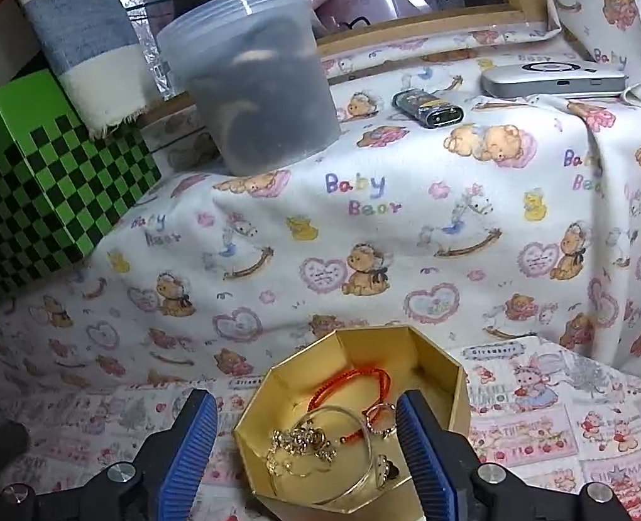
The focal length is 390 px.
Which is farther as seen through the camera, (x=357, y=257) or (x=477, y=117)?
(x=357, y=257)

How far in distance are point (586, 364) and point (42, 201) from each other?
0.368 m

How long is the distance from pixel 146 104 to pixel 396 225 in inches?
7.75

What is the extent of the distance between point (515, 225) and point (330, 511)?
0.563 feet

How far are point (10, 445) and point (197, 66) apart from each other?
0.735 ft

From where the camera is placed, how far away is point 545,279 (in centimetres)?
21.1

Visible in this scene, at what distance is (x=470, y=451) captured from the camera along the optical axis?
3.13 inches

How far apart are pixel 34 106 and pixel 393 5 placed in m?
0.319

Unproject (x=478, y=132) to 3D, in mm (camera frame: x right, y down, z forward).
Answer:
(80, -66, 178)

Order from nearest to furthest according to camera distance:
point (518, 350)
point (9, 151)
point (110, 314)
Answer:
point (9, 151), point (518, 350), point (110, 314)

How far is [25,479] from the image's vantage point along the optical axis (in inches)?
9.18

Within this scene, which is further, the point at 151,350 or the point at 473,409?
the point at 151,350

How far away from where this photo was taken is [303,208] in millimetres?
209

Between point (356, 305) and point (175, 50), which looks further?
point (356, 305)

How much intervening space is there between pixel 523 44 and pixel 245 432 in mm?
342

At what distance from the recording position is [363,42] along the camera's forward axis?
288 millimetres

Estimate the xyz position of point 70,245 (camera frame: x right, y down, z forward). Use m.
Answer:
(-0.162, -0.013, 0.213)

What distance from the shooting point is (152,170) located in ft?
1.032

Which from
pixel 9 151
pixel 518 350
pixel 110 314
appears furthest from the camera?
pixel 110 314

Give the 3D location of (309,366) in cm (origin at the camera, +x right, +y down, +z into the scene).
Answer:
(-0.7, 6.8, 24.4)

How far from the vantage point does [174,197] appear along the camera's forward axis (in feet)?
0.794

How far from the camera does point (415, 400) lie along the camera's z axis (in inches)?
4.09

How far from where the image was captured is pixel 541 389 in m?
0.200
